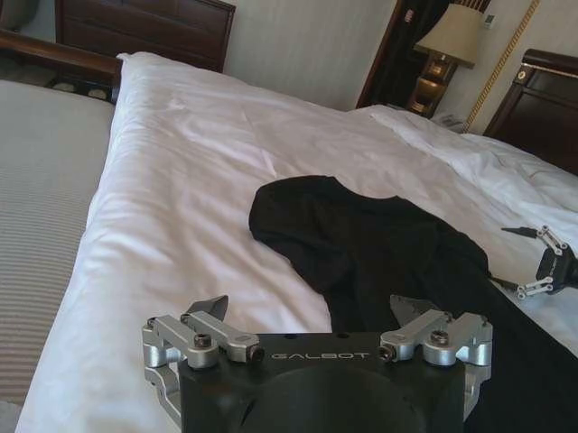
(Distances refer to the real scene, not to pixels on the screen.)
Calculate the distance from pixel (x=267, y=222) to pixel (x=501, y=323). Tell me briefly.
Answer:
Roughly 37.6 cm in a straight line.
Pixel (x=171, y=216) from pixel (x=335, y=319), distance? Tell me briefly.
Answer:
roughly 27.7 cm
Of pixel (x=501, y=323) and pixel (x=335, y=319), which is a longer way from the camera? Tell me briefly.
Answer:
Pixel (x=501, y=323) is more distant.
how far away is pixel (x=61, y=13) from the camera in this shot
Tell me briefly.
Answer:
About 235.9 cm.
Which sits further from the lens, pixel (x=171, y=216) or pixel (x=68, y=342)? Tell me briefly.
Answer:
Pixel (x=171, y=216), by depth.
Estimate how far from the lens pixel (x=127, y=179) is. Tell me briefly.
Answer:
It's 58.5 cm away.
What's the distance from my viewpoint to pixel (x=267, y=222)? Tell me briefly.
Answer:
About 55.0 cm.
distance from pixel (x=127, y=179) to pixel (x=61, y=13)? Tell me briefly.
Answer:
Somewhere around 254.5 cm.
